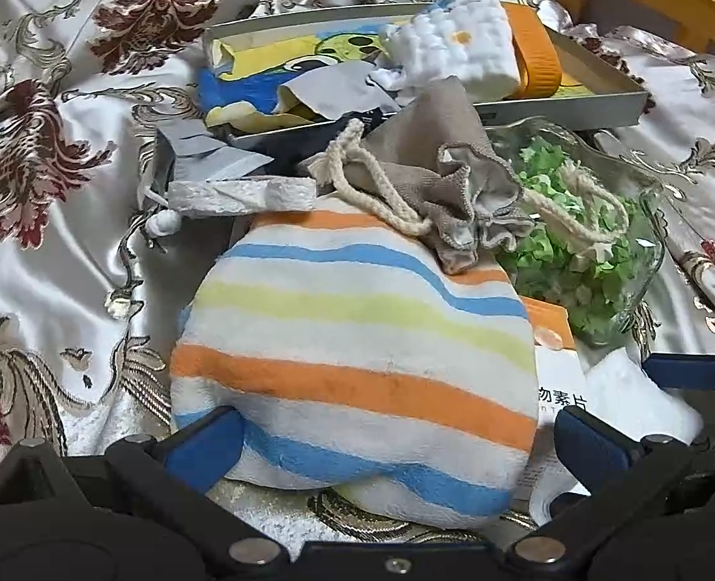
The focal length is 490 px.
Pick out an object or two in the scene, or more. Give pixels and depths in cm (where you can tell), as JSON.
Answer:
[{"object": "metal tray", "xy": [562, 111], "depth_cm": 33.6}, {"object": "grey drawstring pouch", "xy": [438, 169]}, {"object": "patterned satin bedspread", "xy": [34, 118], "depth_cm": 25.9}, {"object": "white knitted cloth", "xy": [451, 45], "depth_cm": 34.5}, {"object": "striped towel", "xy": [354, 353], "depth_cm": 13.6}]

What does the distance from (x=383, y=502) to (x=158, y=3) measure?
0.52 m

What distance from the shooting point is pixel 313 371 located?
135 mm

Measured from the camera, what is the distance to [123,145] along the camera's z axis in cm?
30.5

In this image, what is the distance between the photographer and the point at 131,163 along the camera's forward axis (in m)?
0.29

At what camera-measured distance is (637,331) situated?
246mm

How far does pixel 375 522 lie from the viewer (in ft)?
0.47

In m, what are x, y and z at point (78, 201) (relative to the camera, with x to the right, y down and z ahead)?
(-0.155, -0.049, 0.234)

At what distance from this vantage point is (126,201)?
0.26m

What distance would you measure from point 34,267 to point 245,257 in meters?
0.13

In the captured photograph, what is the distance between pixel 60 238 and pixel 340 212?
146 millimetres

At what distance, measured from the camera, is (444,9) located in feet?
1.20

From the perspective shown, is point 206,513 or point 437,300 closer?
point 206,513

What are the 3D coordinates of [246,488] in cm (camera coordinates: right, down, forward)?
(-3.7, 6.4, 14.7)

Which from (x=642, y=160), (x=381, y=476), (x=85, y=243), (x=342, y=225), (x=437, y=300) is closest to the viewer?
(x=381, y=476)

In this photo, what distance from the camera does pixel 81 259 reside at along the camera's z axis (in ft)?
0.69

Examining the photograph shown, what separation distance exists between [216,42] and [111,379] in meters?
0.39

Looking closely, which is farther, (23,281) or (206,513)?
(23,281)
